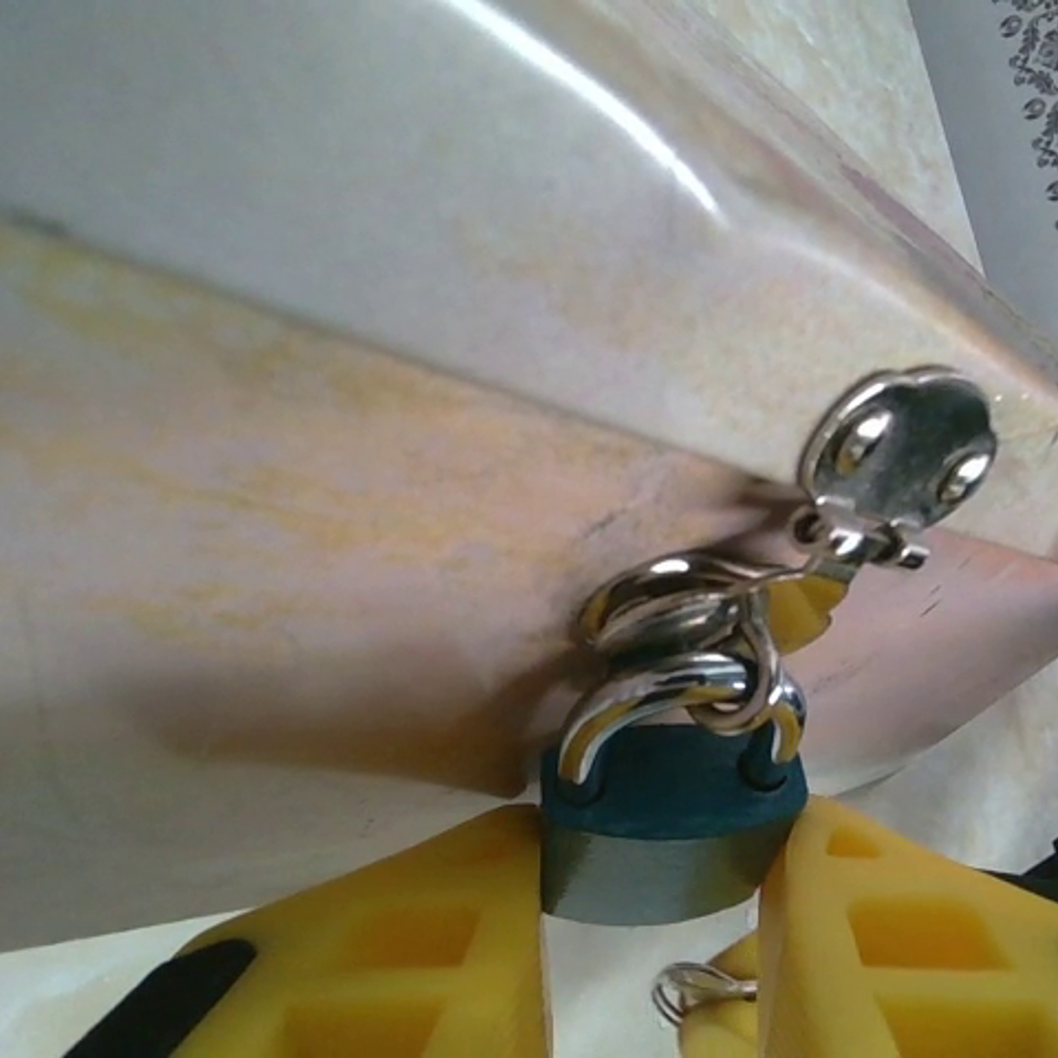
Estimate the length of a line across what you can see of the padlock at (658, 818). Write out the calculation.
Actual size: about 2.5 cm
Opposite edges: (542, 844), (805, 787)
Size in the image = sqrt((805 - 542)^2 + (844 - 787)^2) = 269 px
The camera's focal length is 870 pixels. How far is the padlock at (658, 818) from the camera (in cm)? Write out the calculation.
Distance = focal length * actual size / size in the image = 870 * 2.5 / 269 = 8.1 cm
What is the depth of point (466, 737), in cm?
8.3
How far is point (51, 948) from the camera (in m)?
0.14
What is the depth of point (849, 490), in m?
0.06
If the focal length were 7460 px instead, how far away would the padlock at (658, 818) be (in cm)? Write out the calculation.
Distance = focal length * actual size / size in the image = 7460 * 2.5 / 269 = 69.3 cm
